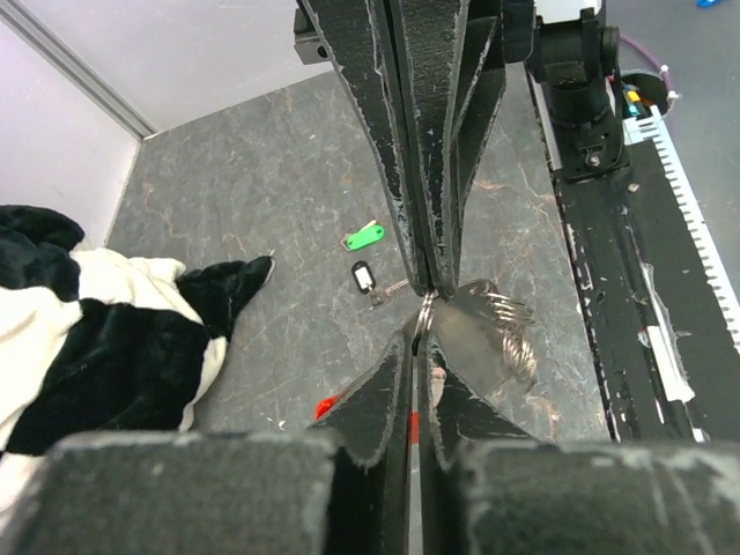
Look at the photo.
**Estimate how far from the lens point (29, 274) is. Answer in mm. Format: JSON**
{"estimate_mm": 505}

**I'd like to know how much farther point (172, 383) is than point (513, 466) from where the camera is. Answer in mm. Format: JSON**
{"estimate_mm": 496}

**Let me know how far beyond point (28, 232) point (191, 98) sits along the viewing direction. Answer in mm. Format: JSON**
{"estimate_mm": 405}

